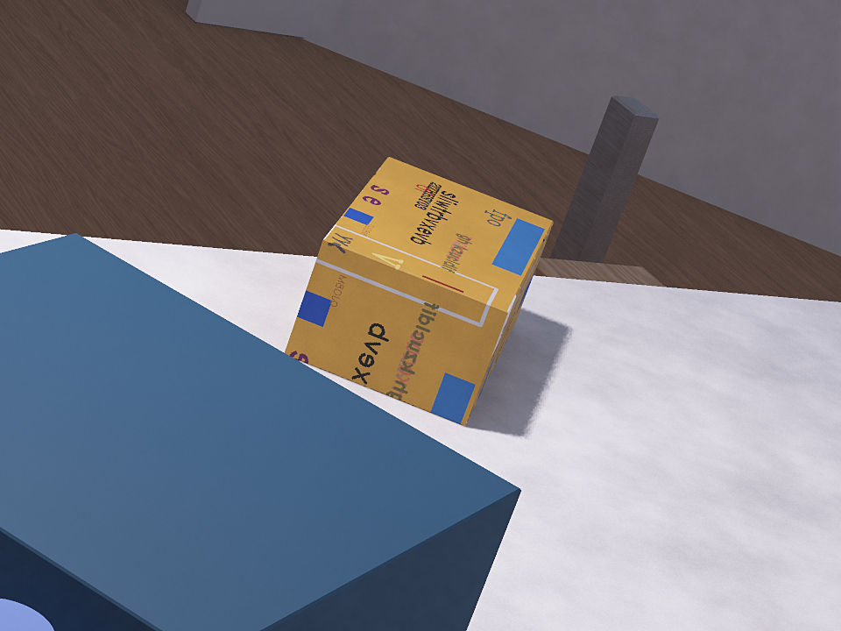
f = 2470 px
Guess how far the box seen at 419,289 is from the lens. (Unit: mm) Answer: 1181 millimetres
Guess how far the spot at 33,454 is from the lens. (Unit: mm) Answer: 822 millimetres
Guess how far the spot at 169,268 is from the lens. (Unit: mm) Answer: 1256 millimetres
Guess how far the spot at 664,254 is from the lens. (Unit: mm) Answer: 3929 millimetres
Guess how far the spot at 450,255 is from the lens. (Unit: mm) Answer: 1218 millimetres
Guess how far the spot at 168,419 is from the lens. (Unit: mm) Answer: 878 millimetres
